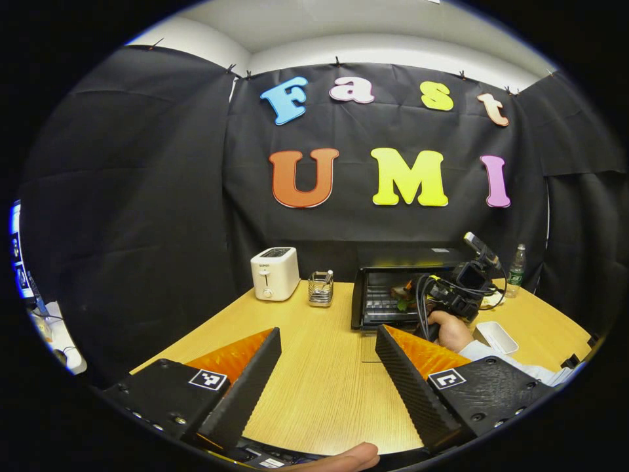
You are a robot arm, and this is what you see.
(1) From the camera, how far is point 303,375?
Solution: approximately 0.300 metres
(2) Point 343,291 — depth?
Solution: approximately 0.686 metres
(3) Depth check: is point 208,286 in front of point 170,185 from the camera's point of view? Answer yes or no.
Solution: no
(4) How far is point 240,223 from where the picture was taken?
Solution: approximately 0.911 metres
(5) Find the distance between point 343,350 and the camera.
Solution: approximately 0.376 metres
